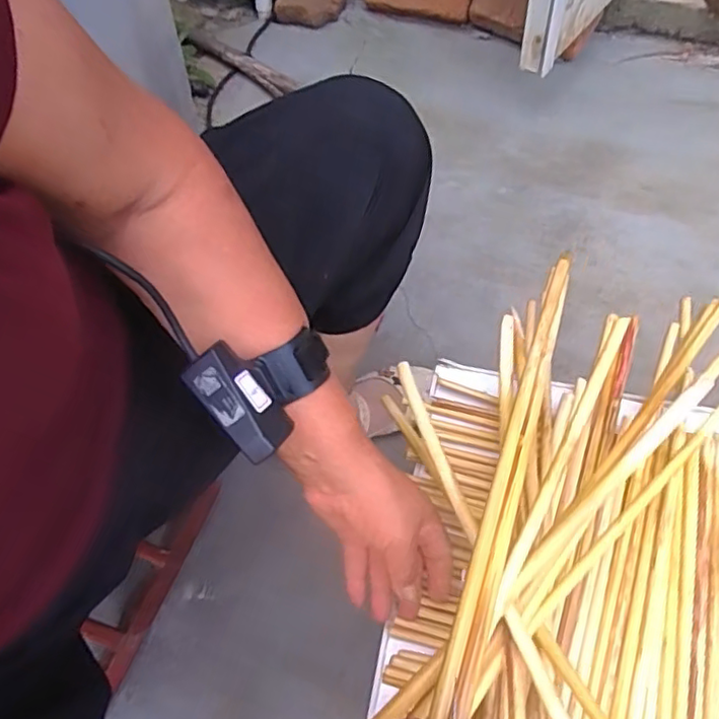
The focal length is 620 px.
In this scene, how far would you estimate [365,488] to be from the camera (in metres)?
0.40

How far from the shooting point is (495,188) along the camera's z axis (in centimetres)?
108.4

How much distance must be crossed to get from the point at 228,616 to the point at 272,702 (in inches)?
4.27

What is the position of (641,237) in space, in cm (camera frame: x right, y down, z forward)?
(45.6, -19.7, 101.7)

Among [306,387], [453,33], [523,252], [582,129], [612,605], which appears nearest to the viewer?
[306,387]

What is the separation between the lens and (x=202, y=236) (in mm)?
357

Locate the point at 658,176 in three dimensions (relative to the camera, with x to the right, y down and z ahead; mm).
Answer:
(514, -314, 1081)

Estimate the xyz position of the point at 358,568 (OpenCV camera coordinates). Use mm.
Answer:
(-1, 158, 470)

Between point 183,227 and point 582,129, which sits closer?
point 183,227

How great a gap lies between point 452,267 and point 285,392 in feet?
2.19

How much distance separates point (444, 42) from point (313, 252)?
1.03 meters

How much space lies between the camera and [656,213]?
3.453ft

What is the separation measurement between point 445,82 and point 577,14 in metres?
0.30

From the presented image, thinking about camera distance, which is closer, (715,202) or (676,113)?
(715,202)

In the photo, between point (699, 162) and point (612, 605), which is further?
point (699, 162)

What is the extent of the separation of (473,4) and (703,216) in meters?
0.67

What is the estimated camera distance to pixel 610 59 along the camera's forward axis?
4.224ft

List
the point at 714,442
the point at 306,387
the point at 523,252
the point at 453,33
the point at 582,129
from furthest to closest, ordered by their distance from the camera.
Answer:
the point at 453,33, the point at 582,129, the point at 523,252, the point at 714,442, the point at 306,387

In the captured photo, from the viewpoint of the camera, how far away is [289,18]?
4.468 ft

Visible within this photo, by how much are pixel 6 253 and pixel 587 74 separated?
1.29 metres

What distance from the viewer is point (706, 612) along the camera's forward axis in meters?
0.48

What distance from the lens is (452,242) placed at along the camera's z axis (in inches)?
40.71

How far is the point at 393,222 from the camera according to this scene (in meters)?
0.52
